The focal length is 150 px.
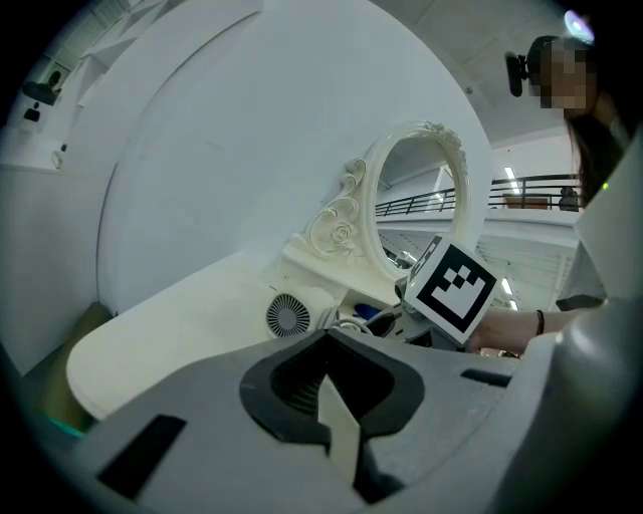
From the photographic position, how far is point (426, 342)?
10.3 centimetres

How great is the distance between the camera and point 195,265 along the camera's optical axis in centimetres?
39.1

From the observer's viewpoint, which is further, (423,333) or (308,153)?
(308,153)

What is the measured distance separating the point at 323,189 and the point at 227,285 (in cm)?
36.1

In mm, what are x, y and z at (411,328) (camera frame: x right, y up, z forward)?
(78, -64, 116)

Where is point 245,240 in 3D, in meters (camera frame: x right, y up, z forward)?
(-0.226, 0.045, 0.413)

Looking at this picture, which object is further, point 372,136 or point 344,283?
point 372,136

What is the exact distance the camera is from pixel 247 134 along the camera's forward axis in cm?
35.5

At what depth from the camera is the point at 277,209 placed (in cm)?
41.7

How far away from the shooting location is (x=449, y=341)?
89 mm

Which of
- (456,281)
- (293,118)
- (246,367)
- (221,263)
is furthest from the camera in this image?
(293,118)

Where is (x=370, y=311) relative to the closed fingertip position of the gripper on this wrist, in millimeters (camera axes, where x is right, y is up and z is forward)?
(133, -114, 319)

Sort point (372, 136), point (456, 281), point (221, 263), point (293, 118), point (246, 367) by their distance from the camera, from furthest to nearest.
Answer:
1. point (372, 136)
2. point (293, 118)
3. point (221, 263)
4. point (456, 281)
5. point (246, 367)

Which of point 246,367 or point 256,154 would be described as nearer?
point 246,367

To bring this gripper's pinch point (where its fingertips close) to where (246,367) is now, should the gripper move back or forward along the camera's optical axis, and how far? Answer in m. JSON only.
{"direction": "back", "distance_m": 0.054}

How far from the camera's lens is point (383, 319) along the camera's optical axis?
190mm

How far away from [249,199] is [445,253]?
1.492ft

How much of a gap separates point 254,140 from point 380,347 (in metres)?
0.544

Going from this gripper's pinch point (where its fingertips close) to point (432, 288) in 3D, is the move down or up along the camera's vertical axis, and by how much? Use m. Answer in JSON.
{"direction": "up", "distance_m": 0.028}

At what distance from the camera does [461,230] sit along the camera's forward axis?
21.28 inches

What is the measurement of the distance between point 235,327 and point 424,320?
21.4 cm

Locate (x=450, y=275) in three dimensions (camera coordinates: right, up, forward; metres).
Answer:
(0.097, -0.015, 0.095)

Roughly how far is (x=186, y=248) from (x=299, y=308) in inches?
17.86

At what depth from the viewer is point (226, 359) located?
2.40 inches

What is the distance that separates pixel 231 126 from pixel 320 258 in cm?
49.7

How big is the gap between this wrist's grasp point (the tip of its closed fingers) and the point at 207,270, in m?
0.264

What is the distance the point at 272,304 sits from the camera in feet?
0.570
